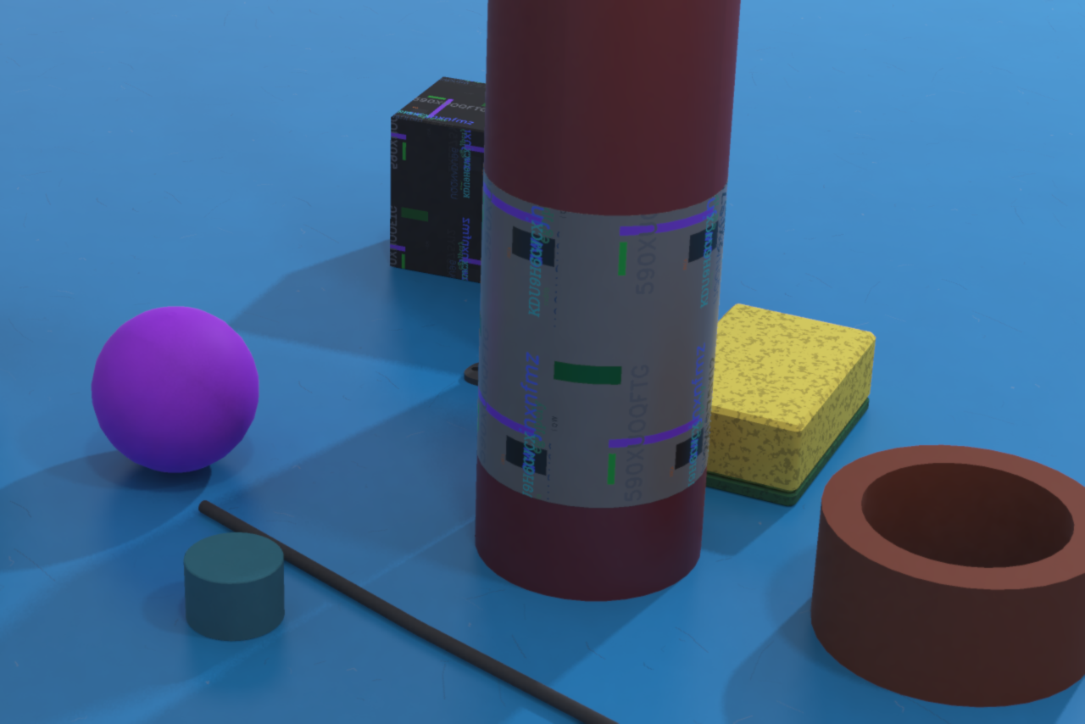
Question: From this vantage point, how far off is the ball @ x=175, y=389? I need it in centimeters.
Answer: 91.8 centimetres

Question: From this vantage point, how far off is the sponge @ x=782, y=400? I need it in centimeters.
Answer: 95.3 centimetres

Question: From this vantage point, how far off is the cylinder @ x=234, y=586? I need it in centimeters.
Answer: 83.7 centimetres

